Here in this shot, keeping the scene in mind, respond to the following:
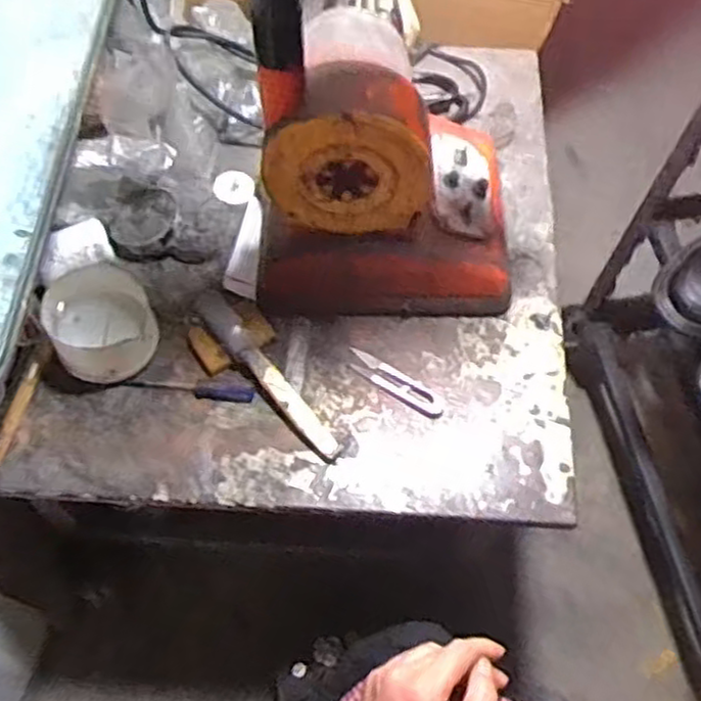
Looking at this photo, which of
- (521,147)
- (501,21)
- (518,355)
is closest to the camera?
(518,355)

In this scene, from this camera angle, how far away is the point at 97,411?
67.2 centimetres

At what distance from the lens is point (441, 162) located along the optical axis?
0.697 m

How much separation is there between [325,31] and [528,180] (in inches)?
11.49

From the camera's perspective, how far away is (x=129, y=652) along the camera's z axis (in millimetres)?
939

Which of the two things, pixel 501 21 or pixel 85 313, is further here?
pixel 501 21

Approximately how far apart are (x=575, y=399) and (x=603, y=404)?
0.041 m

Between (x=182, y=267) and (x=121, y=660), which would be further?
(x=121, y=660)

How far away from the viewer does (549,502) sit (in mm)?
642

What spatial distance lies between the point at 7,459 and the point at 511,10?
766mm

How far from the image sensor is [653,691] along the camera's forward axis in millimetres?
949

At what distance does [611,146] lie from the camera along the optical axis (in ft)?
4.167

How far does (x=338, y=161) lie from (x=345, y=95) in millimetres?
50

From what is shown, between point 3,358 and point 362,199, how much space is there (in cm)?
29.2

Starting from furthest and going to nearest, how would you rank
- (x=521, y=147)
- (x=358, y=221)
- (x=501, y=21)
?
(x=501, y=21) > (x=521, y=147) > (x=358, y=221)

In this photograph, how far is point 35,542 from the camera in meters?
0.853

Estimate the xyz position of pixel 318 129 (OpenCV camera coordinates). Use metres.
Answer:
(-0.024, -0.162, 0.550)

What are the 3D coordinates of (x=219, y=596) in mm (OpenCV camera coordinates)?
(-166, 311, 949)

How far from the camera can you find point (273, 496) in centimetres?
64.0

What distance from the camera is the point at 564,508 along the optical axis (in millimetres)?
643

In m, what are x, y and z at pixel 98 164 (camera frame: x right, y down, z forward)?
(-0.236, -0.175, 0.705)

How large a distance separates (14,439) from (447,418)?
37.9 centimetres

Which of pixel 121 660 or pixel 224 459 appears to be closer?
pixel 224 459
